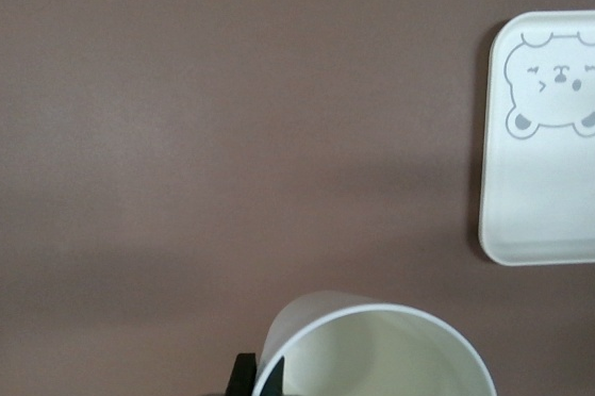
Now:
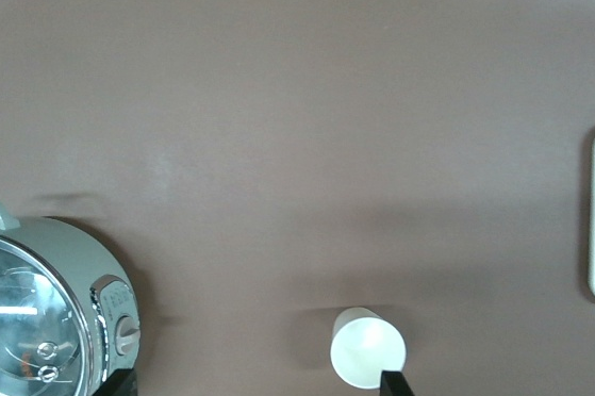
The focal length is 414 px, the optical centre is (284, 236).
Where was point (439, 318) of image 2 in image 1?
[289, 284]
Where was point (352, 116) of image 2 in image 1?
[161, 7]
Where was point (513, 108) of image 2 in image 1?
out of view
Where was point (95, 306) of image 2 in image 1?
out of view
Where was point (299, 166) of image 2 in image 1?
[91, 79]
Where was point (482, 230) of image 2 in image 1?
[343, 169]
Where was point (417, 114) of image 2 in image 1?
[252, 5]
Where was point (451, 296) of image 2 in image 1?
[305, 255]
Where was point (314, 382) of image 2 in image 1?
[134, 364]
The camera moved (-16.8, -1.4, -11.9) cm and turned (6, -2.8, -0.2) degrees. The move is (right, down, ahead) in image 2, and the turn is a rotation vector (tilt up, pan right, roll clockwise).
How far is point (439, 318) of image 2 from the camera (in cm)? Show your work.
In image 1: (289, 284)
Lens distortion: small
With the camera's turn undone = (289, 284) rotated by (-6, 2.8, 0.2) degrees = (309, 329)
Shift in x = 309 - 439 = -130 px
Pixels from centre = 309 - 284 = 25 px
Depth = (focal length * move right - pixels from centre * move ahead) / shift = (414 * (-16.8) - 25 * (-11.9)) / (-130) = (-6955.2 - (-297.5)) / (-130) = -6657.7 / (-130) = 51.2 cm
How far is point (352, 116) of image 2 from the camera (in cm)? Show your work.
In image 1: (161, 7)
Lens distortion: small
With the camera's turn undone = (161, 7) rotated by (-6, 2.8, 0.2) degrees = (189, 63)
Shift in x = 189 - 352 = -163 px
Pixels from centre = 189 - 284 = -95 px
Depth = (focal length * move right - pixels from centre * move ahead) / shift = (414 * (-16.8) - (-95) * (-11.9)) / (-163) = (-6955.2 - 1130.5) / (-163) = -8085.7 / (-163) = 49.6 cm
